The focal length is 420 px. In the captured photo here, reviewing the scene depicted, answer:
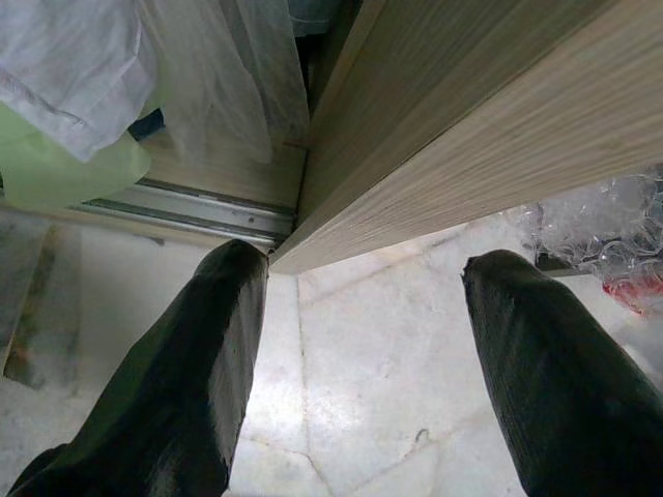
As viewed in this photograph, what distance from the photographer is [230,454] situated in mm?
74

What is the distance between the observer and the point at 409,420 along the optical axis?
69.8 cm

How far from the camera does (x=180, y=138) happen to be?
380 millimetres

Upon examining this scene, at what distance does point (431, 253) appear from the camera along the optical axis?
28.69 inches

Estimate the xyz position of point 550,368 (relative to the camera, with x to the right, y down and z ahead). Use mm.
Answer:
(34, 19, 65)

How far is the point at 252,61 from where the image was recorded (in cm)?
32.1

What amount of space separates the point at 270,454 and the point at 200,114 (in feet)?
1.683

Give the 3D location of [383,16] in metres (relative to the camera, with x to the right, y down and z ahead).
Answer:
(0.033, -0.146, 0.266)

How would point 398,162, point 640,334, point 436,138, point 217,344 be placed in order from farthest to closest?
point 640,334 → point 398,162 → point 436,138 → point 217,344

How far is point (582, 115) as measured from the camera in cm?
9.7

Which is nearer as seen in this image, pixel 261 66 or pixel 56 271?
pixel 261 66

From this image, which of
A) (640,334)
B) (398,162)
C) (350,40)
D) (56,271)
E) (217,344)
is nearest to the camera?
(217,344)

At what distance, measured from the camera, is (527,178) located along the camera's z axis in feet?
0.459

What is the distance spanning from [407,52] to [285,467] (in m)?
0.630

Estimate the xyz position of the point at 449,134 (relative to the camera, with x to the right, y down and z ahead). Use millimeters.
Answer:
(32, -30, 114)

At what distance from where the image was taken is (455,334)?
2.391 ft

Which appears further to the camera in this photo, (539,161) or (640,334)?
(640,334)

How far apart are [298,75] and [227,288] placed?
0.323 meters

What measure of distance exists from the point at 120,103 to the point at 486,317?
26.1 cm

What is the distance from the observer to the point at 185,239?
562mm

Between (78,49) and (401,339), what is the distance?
0.602 m

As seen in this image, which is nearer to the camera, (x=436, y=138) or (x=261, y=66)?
(x=436, y=138)
